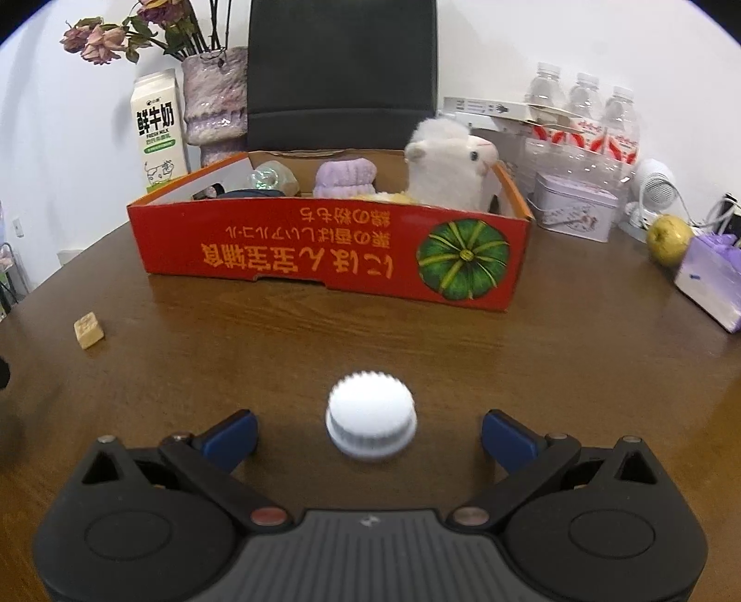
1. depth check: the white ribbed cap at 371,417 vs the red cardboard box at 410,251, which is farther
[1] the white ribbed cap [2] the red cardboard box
[2] the red cardboard box
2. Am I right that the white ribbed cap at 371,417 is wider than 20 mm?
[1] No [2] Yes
[2] Yes
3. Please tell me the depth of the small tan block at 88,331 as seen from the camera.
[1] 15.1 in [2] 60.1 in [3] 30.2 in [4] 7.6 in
[4] 7.6 in
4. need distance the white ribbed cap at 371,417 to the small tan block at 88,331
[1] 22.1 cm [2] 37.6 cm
[1] 22.1 cm
